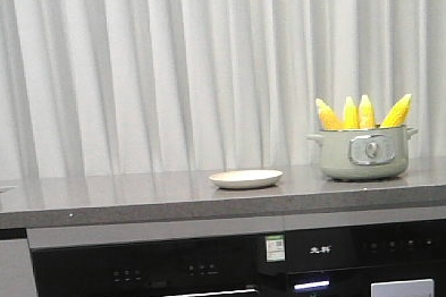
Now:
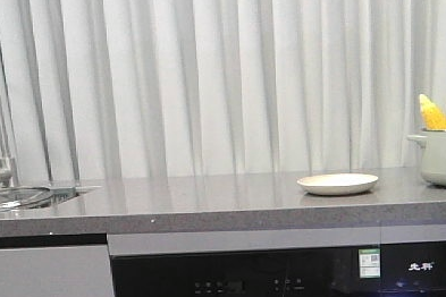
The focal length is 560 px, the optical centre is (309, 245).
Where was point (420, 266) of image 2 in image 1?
[319, 250]
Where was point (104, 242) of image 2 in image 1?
[24, 236]
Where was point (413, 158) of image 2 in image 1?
[316, 154]
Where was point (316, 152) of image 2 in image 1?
[229, 148]
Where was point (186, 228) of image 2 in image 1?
[104, 221]
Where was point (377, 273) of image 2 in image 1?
[282, 257]
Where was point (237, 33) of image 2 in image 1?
[150, 38]
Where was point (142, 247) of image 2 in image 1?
[62, 240]
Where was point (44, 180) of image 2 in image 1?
out of view
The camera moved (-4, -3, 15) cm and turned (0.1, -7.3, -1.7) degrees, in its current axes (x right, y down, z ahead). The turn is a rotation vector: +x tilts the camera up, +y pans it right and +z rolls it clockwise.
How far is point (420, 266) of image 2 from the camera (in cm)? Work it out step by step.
Same point in image 1: (319, 250)
Lens distortion: small
With the camera's turn undone = (319, 250) rotated by (-0.1, 7.3, 1.7) degrees = (391, 252)
Disparity in x = 391 − 420 = -29 px
Pixels from centre = 391 − 309 = 82 px
Depth = (focal length × move right − pixels from centre × move ahead) ÷ disparity = (560 × (-4) − 82 × 15) ÷ (-29) = (-2240 − 1230) ÷ (-29) = -3470 ÷ (-29) = 119.7 cm
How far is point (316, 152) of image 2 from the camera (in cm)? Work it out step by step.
Same point in image 1: (229, 148)
Lens distortion: small
With the camera's turn undone = (229, 148) rotated by (-0.1, 7.3, 1.7) degrees = (304, 149)
Disparity in x = 304 − 316 = -12 px
Pixels from centre = 304 − 309 = -5 px
Depth = (focal length × move right − pixels from centre × move ahead) ÷ disparity = (560 × (-4) − (-5) × 15) ÷ (-12) = (-2240 − (-75)) ÷ (-12) = -2165 ÷ (-12) = 180.4 cm
